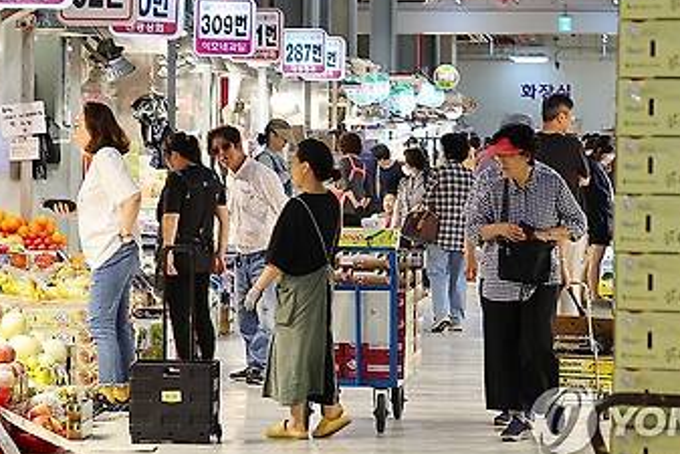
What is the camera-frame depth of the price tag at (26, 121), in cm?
1651.6
